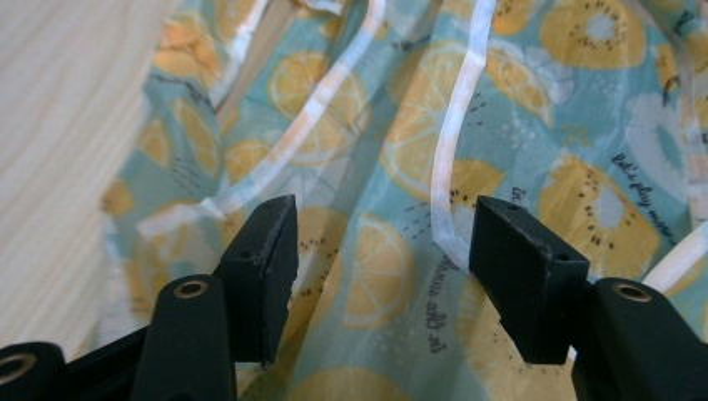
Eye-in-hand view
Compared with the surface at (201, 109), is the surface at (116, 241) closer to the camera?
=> Yep.
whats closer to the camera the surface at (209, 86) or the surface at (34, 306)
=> The surface at (34, 306).
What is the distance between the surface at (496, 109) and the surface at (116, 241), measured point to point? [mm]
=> 169 mm.
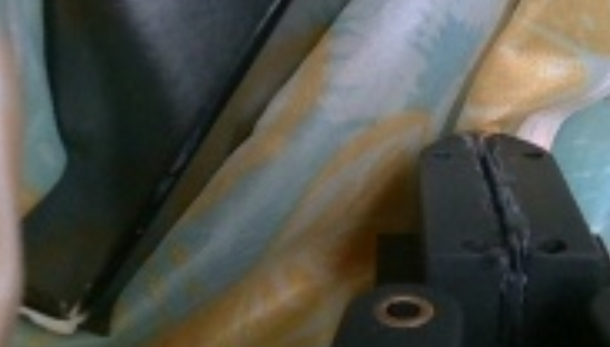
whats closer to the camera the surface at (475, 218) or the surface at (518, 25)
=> The surface at (475, 218).
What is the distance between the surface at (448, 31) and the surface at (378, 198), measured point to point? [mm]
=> 28 mm.
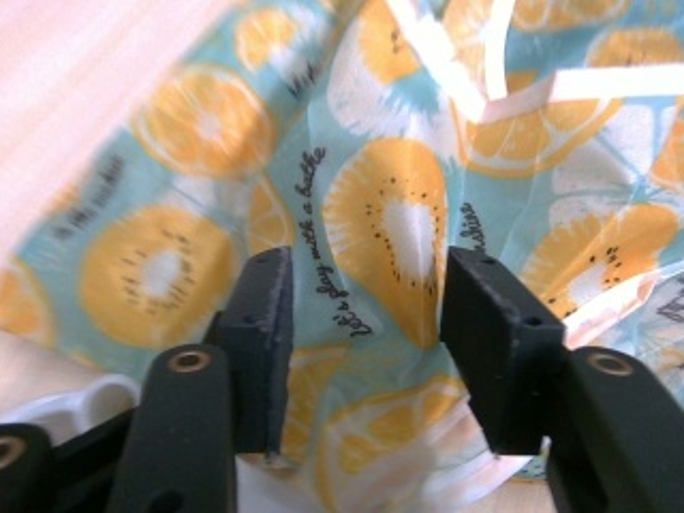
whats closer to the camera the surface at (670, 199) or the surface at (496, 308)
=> The surface at (496, 308).
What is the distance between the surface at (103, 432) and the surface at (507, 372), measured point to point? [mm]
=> 60 mm.
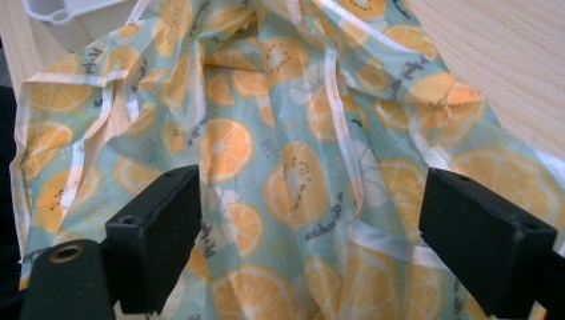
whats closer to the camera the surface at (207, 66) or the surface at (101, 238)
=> The surface at (101, 238).
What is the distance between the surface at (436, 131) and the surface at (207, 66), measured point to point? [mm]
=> 185 mm.
